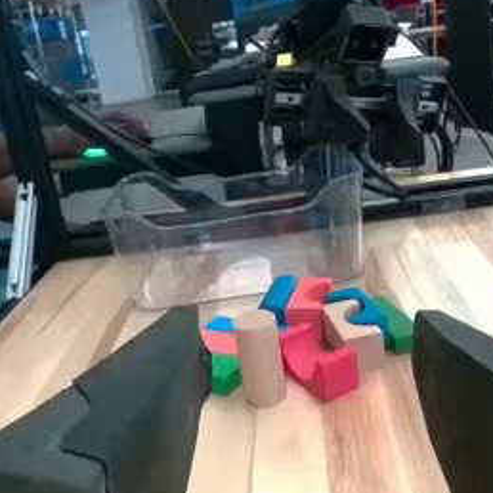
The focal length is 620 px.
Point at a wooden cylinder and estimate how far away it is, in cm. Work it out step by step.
Position in the image: (257, 337)
Opposite edges: (253, 310), (266, 405)
Size in pixels = sqrt((266 - 253)**2 + (405 - 310)**2) = 96 px
Actual size ~ 6.4 cm
Distance from the camera = focal length * actual size / size in pixels = 620 * 6.4 / 96 = 41.3 cm
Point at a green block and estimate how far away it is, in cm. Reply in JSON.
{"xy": [228, 377], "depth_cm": 43.8}
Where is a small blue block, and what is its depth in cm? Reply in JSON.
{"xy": [278, 293], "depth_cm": 50.5}
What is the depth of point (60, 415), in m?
0.068
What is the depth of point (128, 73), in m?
4.100
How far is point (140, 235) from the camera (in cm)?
56.7
